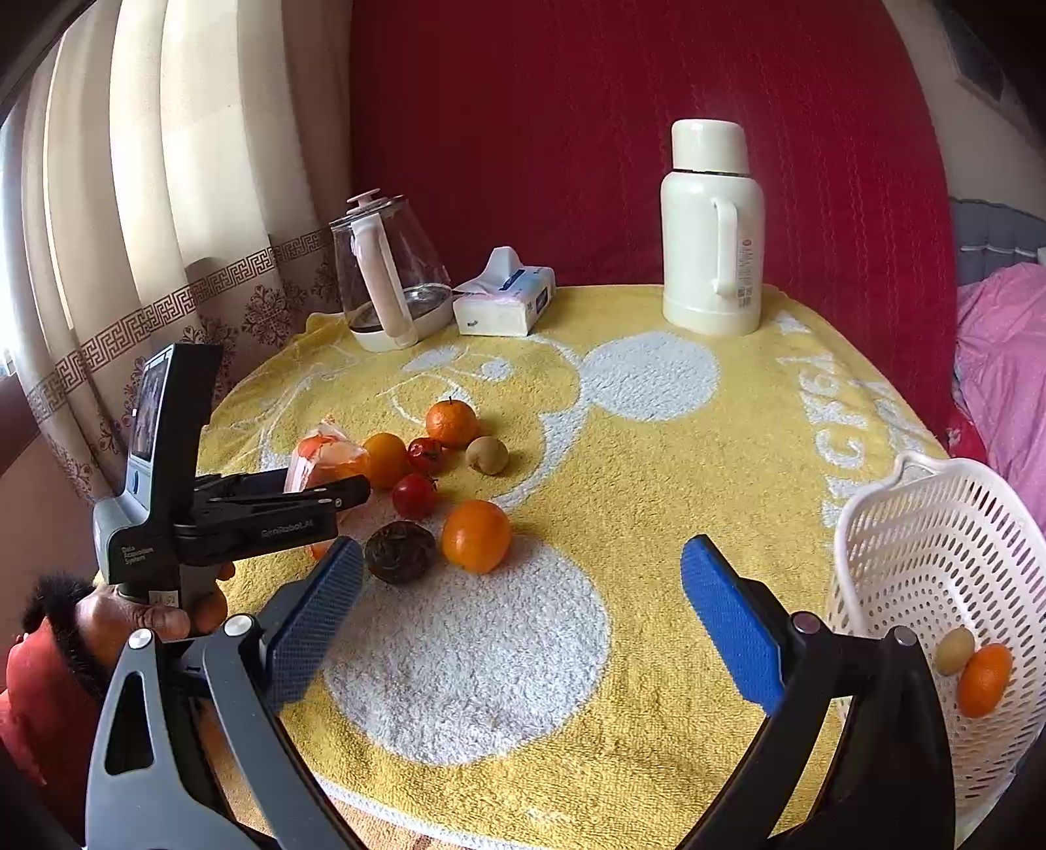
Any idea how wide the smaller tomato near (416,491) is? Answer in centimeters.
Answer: 3.1 centimeters
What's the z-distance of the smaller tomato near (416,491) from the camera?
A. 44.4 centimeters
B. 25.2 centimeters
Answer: B.
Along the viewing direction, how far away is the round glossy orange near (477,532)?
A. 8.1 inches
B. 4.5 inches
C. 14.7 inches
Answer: A.
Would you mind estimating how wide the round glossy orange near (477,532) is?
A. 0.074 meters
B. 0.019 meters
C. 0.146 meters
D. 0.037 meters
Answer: D.
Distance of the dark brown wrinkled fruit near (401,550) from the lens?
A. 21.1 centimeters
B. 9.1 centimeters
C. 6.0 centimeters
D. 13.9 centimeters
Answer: A.
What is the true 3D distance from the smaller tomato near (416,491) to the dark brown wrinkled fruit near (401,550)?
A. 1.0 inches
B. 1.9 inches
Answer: B.
